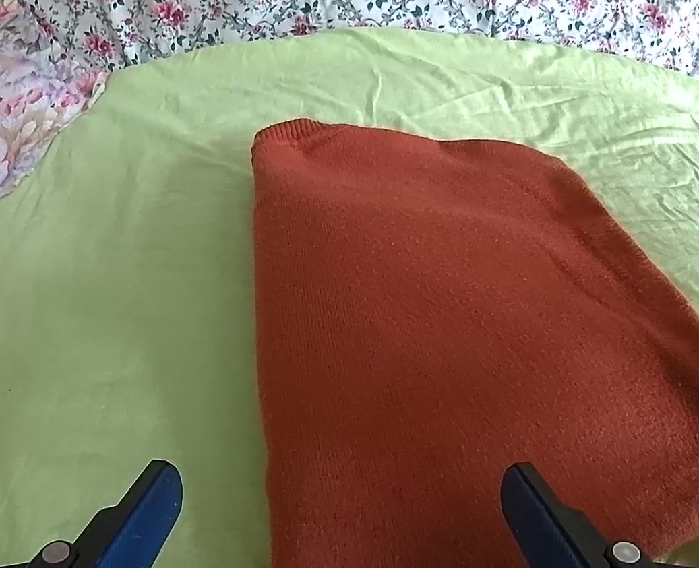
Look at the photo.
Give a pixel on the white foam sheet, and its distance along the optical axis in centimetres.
There isn't a white foam sheet in this view.
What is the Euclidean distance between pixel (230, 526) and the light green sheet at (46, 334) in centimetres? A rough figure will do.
about 20cm
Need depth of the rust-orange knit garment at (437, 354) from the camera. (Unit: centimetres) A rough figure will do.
about 17cm
